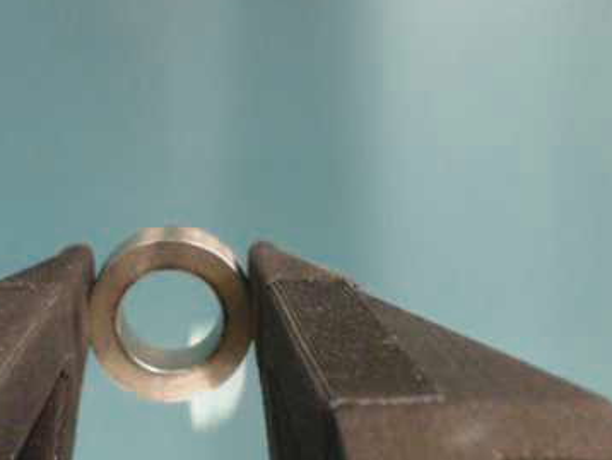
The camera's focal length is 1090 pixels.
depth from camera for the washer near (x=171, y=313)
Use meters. about 0.238 meters
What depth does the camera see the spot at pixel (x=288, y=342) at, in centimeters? about 12.6 centimeters
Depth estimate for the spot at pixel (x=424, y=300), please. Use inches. about 9.6 inches
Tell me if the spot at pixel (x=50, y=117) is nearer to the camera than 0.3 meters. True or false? true
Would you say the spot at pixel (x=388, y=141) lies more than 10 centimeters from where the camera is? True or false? true
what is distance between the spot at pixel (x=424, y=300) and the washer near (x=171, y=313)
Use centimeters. about 5.6 centimeters
